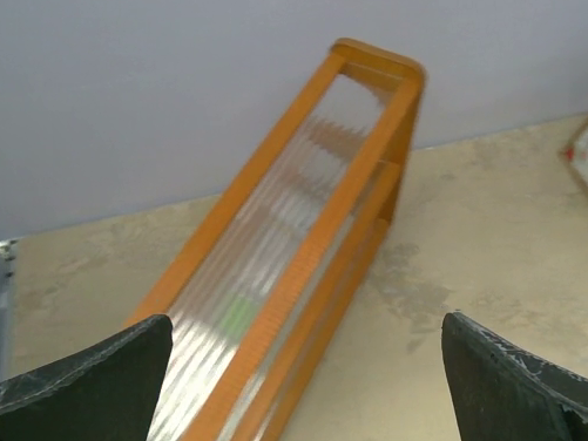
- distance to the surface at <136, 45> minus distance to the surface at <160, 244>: -18 centimeters.
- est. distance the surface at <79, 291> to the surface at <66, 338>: 7 centimeters.
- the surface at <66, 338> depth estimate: 65 centimeters.
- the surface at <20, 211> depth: 71 centimeters.
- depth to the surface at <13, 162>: 64 centimeters.
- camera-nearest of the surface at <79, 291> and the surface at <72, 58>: The surface at <72, 58>.
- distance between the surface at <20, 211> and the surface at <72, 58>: 29 centimeters.
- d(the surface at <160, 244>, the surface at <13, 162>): 22 centimeters.
